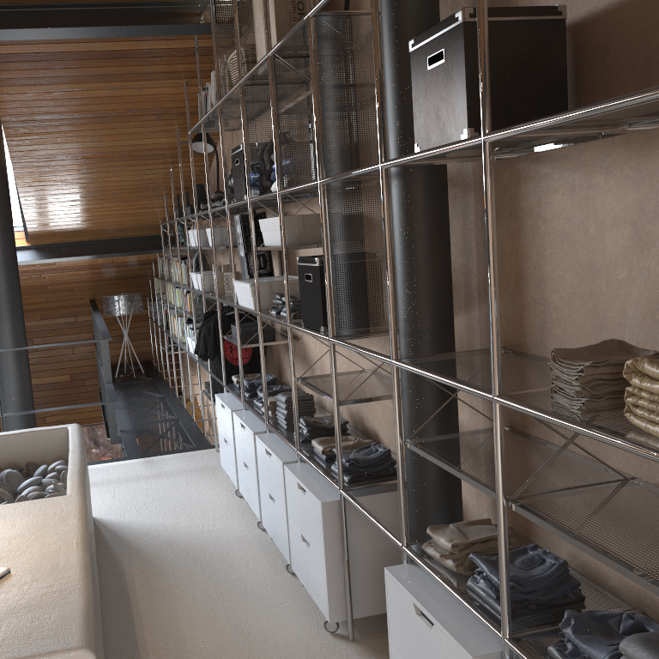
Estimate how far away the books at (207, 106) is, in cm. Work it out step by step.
Endpoints: (204, 89), (207, 119)
Real span ~ 19.9 cm
Apparent span = sqrt((207 - 204)**2 + (119 - 89)**2) = 30 px
Focal length ~ 760 px
Distance from the camera = focal length * real span / apparent span = 760 * 19.9 / 30 = 504.1 cm
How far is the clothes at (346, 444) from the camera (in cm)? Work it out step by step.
Endpoints: (312, 446), (373, 441)
Real span ~ 26.3 cm
Apparent span = sqrt((373 - 312)**2 + (446 - 441)**2) = 61 px
Distance from the camera = focal length * real span / apparent span = 760 * 26.3 / 61 = 327.7 cm
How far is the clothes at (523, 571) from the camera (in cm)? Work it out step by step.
Endpoints: (485, 575), (567, 561)
Real span ~ 21.5 cm
Apparent span = sqrt((567 - 485)**2 + (575 - 561)**2) = 83 px
Distance from the camera = focal length * real span / apparent span = 760 * 21.5 / 83 = 196.9 cm
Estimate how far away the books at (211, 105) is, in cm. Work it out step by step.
Endpoints: (209, 88), (210, 121)
Real span ~ 22.1 cm
Apparent span = sqrt((210 - 209)**2 + (121 - 88)**2) = 33 px
Distance from the camera = focal length * real span / apparent span = 760 * 22.1 / 33 = 509.0 cm
